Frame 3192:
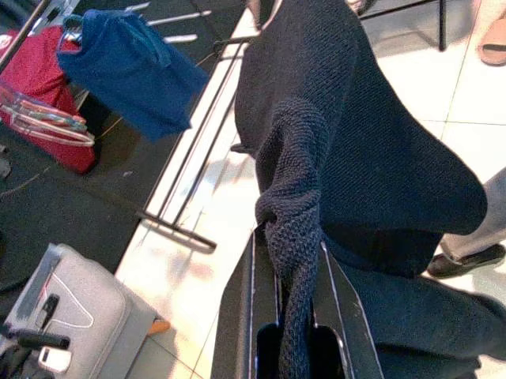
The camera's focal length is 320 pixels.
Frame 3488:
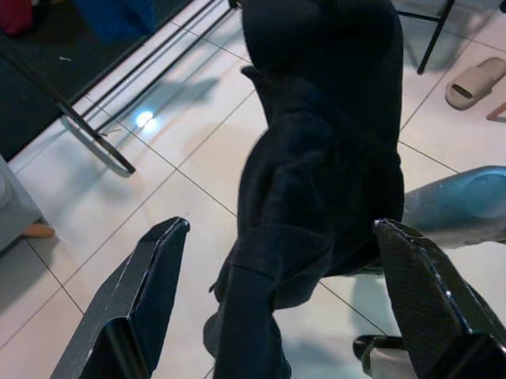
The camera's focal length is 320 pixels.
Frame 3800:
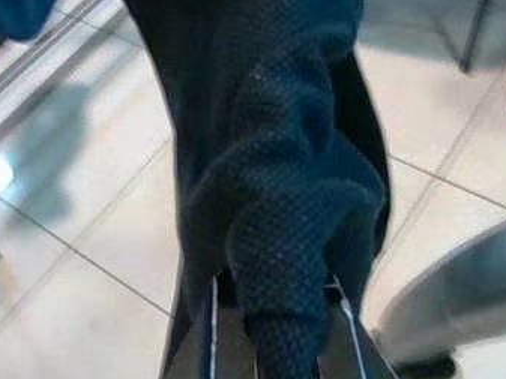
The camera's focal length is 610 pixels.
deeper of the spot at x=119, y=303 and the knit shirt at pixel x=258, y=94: the spot at x=119, y=303
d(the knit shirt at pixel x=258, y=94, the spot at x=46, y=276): 109.1 cm
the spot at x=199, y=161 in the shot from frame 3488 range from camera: 106.8 cm
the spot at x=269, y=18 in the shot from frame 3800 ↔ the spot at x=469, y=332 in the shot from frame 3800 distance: 54.3 cm
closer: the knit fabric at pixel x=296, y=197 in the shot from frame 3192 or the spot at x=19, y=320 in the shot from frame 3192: the knit fabric at pixel x=296, y=197 in the shot from frame 3192
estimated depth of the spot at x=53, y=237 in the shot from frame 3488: 97.3 cm
